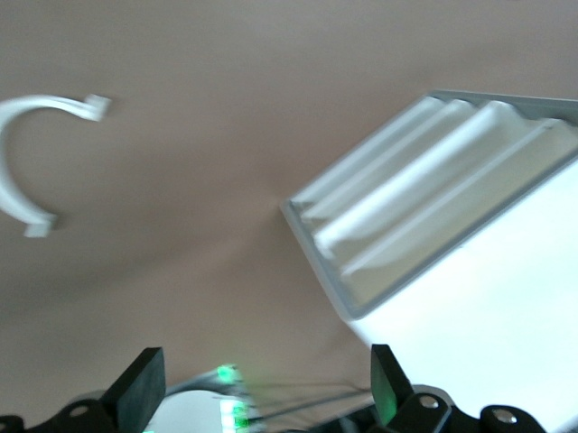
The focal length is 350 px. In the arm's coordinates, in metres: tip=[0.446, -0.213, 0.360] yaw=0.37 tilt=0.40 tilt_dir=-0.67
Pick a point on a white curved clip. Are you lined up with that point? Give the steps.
White curved clip: pixel (14, 203)
Where the gripper would land: (229, 160)
Gap right in the image ≈ -0.266 m
Gap up in the image ≈ -0.028 m
Image right, in the arm's axes = (cos(yaw), sin(yaw)) = (cos(0.37), sin(0.37)) = (0.932, 0.362)
Image up, in the arm's axes = (-sin(yaw), cos(yaw)) = (-0.362, 0.932)
Move = gap right × image right + gap up × image up = -0.266 × (0.932, 0.362) + (-0.028) × (-0.362, 0.932) = (-0.238, -0.122) m
Target = tip + move = (0.446, -0.213) + (-0.238, -0.122) = (0.208, -0.335) m
Distance to move = √((-0.238)² + (-0.122)²) = 0.267 m
Lined up (within 0.02 m)? 0.267 ≥ 0.02, so no
